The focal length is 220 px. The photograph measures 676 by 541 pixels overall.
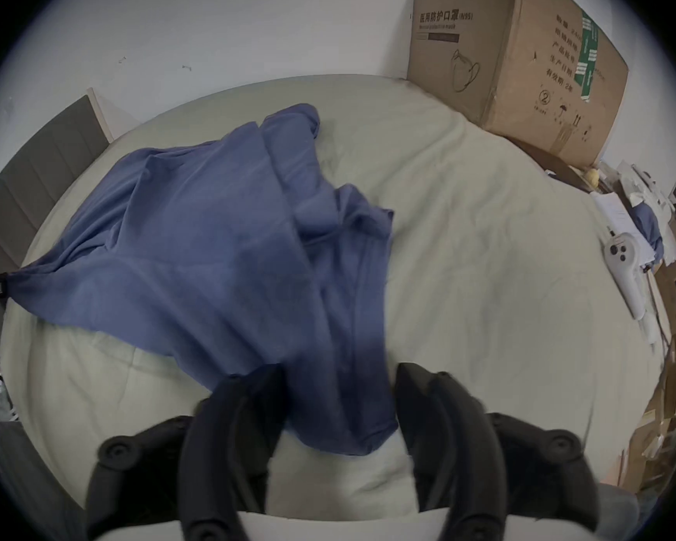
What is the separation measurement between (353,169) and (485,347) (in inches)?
7.68

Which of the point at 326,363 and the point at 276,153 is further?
the point at 276,153

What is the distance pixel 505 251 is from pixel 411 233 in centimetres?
8.9

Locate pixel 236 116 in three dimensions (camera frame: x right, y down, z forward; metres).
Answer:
(-0.205, -0.312, 0.348)

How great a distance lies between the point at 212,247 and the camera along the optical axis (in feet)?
0.492

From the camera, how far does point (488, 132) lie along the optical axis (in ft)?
1.126

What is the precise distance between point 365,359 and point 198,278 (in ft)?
0.416

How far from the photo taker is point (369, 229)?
0.495ft

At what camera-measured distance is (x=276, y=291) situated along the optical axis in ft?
0.435

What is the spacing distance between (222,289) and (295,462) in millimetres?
113

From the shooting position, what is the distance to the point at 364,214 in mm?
150

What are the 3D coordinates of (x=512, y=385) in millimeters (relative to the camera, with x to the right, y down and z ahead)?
(110, 72, 98)

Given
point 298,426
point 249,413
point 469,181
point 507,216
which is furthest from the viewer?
point 469,181

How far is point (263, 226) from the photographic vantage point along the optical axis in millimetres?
152

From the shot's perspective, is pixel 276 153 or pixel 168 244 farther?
pixel 276 153

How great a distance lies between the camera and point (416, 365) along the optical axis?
0.102 m

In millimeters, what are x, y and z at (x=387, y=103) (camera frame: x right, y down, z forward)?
(105, -354, 376)

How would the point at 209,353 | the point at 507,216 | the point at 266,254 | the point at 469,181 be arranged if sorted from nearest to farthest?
1. the point at 209,353
2. the point at 266,254
3. the point at 507,216
4. the point at 469,181

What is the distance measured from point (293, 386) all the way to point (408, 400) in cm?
6.0

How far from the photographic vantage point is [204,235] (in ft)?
0.505

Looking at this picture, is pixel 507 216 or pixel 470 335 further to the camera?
pixel 507 216

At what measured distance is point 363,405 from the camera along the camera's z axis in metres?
0.098

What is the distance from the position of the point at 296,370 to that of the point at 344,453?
0.051 metres
